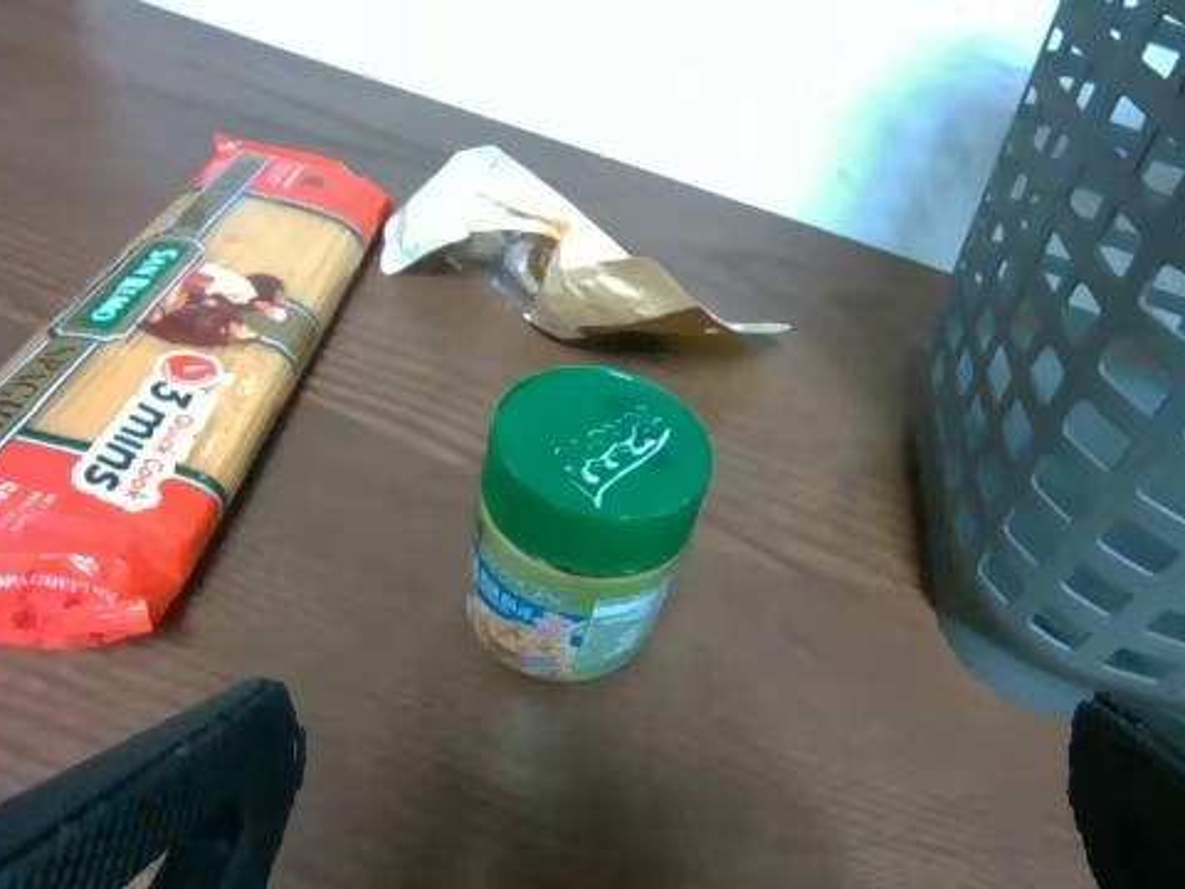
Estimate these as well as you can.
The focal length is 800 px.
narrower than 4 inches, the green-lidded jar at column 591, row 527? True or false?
true
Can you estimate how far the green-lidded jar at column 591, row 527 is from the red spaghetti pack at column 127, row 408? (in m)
0.173
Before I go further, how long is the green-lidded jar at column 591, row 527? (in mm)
101
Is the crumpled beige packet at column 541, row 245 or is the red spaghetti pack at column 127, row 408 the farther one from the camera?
crumpled beige packet
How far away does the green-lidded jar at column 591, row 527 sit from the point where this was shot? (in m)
0.211
